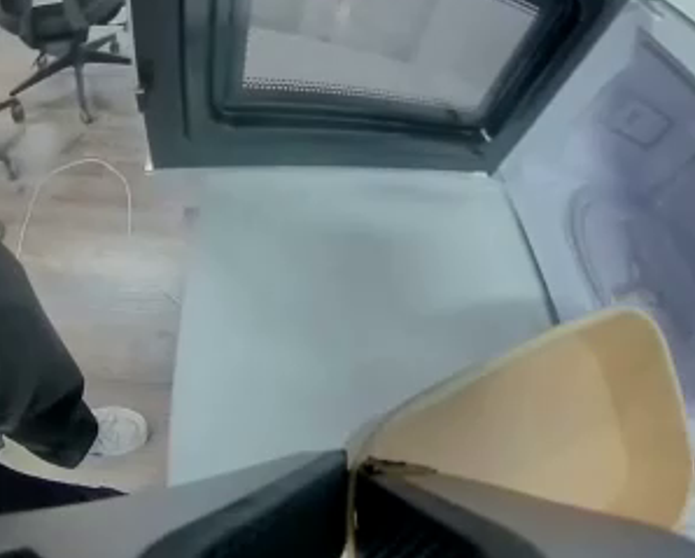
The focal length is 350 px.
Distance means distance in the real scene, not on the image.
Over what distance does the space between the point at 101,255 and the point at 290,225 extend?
3.305 ft

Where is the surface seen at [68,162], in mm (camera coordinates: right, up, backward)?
(-1040, 433, -1073)

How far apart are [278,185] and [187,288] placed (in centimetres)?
11.3

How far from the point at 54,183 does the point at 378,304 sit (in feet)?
4.46

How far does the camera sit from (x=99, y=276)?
0.94 meters

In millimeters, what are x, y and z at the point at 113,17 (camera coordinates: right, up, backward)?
(-865, 961, -970)

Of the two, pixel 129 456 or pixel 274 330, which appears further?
pixel 129 456

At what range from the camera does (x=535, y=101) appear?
29.0 cm

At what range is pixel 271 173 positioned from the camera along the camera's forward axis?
286 millimetres

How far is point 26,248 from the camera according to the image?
0.90 metres

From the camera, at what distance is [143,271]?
98.4 cm

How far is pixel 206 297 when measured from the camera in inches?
8.93

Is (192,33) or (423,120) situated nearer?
(192,33)

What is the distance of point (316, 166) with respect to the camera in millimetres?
302

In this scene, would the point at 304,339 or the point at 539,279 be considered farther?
the point at 539,279

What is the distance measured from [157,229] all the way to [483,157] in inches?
41.07

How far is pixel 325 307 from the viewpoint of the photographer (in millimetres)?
249

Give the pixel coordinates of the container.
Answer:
(560, 412)
